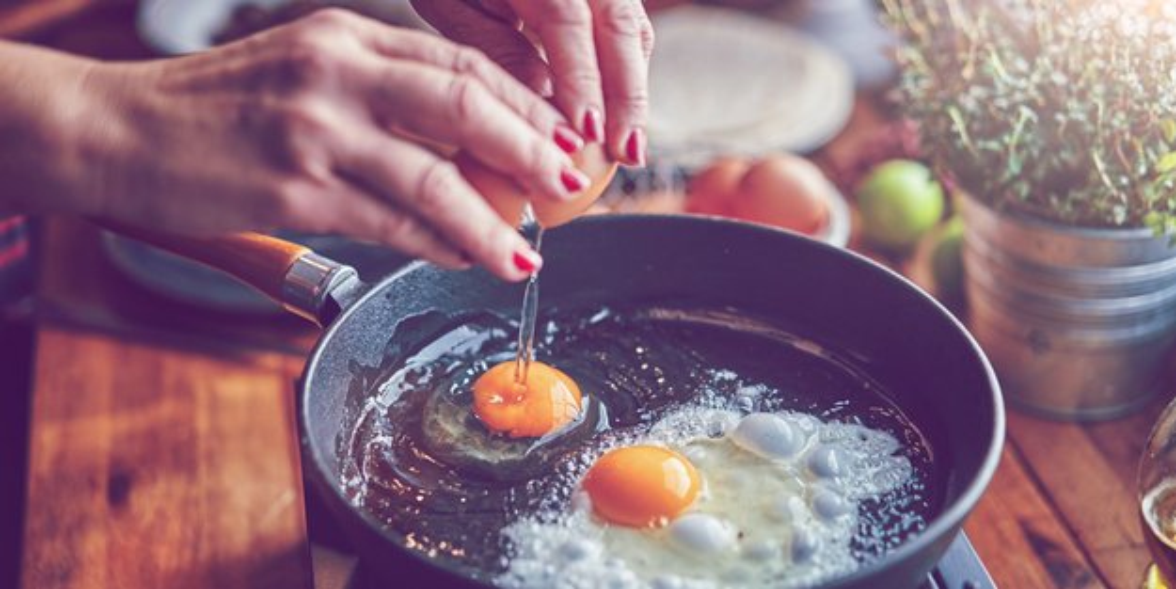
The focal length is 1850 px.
[request] Can you measure the brown egg at pixel column 540, row 207 to the pan handle at pixel column 266, row 268 (cm)?
[reply] 13.1
[request] What does the pan handle at pixel column 266, row 268 measure across (cm)?
[reply] 2.3
[request] Compute the depth of the brown egg at pixel column 540, row 207 in camera coordinates. Use cm.
[reply] 70.9
[request] What is the depth value of the pan handle at pixel column 266, row 268 (cm)?
[reply] 76.7
